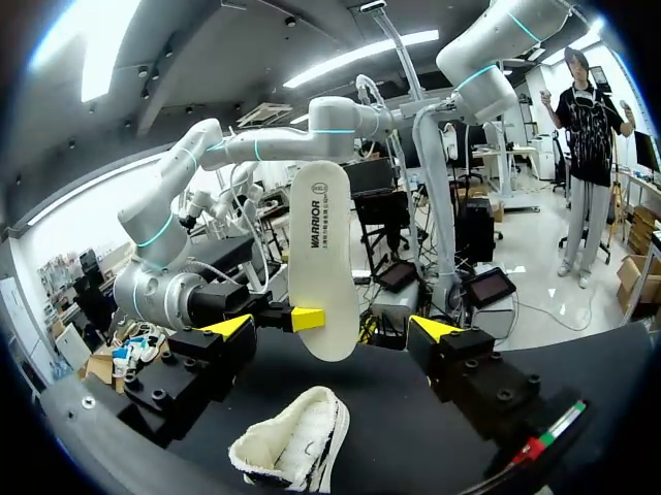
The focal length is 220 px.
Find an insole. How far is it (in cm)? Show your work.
Pixel: (320, 201)
Opposite edges: (290, 263), (349, 259)
Apparent size = √((349 - 290)² + (263 - 259)²) = 59 px
True size ≈ 6.9 cm
Distance = focal length · true size / apparent size = 220 · 6.9 / 59 = 25.7 cm
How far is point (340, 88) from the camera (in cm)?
410.7
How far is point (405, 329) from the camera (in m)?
1.077
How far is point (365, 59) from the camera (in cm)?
315.8
